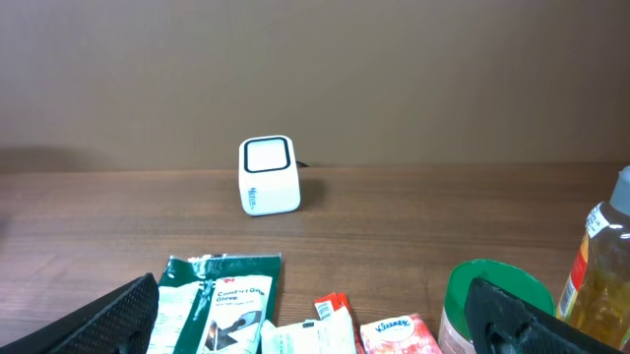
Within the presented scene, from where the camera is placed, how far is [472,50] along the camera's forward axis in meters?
0.51

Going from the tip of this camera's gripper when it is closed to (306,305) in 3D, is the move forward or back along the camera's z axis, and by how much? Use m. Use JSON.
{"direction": "forward", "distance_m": 0.232}

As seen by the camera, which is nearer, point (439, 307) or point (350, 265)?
point (439, 307)

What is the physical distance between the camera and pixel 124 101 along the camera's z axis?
0.63m

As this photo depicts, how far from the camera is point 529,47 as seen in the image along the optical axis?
19.60 inches

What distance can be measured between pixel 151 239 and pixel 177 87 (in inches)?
11.76

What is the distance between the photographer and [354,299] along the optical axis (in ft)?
1.08

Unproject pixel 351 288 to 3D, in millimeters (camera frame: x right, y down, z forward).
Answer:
(43, 121, 343)

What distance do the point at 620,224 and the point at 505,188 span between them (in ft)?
1.16

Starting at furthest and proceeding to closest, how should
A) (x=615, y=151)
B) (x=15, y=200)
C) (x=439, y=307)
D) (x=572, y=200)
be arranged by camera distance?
(x=15, y=200), (x=615, y=151), (x=572, y=200), (x=439, y=307)

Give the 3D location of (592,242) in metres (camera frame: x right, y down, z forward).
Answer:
(0.170, 0.040, 0.191)

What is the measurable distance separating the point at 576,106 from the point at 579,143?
7.0cm

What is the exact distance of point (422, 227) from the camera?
431 mm

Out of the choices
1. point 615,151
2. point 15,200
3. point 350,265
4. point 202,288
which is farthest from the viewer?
point 15,200

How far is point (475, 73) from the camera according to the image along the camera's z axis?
52.6cm

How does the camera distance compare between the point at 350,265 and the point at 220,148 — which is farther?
the point at 220,148

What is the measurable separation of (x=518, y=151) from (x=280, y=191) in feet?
1.45

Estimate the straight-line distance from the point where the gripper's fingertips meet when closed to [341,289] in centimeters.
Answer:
26.5

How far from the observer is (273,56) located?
55.5cm

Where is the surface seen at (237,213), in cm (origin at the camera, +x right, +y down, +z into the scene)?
(-11.6, 5.9, 49.9)

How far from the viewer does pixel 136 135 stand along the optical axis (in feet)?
2.16

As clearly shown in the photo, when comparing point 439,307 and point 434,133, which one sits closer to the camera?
point 439,307

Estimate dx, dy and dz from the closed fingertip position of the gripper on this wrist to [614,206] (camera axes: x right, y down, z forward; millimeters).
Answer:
(182, -17, 95)

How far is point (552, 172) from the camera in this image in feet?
1.80

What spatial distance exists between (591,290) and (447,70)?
41.9 centimetres

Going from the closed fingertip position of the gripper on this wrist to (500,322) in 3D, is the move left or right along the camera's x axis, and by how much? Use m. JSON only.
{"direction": "right", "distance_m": 0.047}

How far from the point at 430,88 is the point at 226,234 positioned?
1.347 ft
